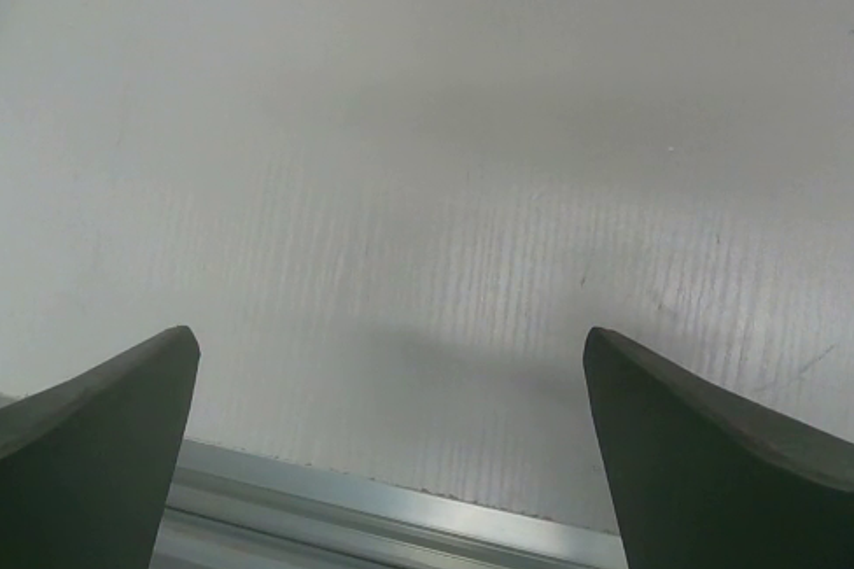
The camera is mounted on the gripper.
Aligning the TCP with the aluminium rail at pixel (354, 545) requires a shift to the left.
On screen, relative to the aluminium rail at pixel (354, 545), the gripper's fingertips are higher.
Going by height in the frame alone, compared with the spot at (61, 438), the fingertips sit higher.
